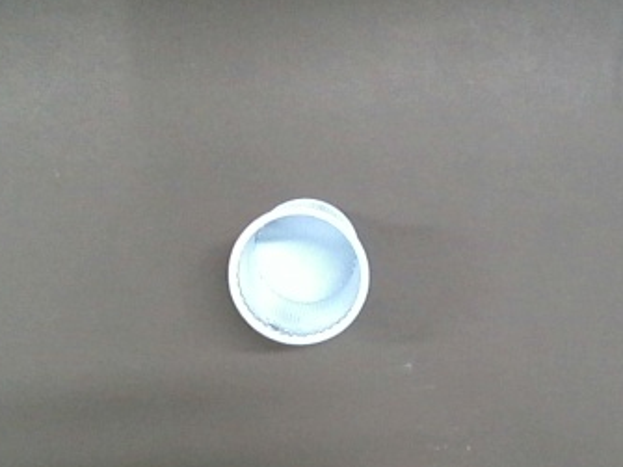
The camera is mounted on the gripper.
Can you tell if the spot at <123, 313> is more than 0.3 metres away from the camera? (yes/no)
Yes
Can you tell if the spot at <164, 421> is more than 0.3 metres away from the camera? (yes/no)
Yes
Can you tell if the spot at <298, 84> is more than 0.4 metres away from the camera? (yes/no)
Yes
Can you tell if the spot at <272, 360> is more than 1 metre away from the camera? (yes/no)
No
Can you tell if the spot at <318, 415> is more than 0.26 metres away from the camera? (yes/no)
Yes
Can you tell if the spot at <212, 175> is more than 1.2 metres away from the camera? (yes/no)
No
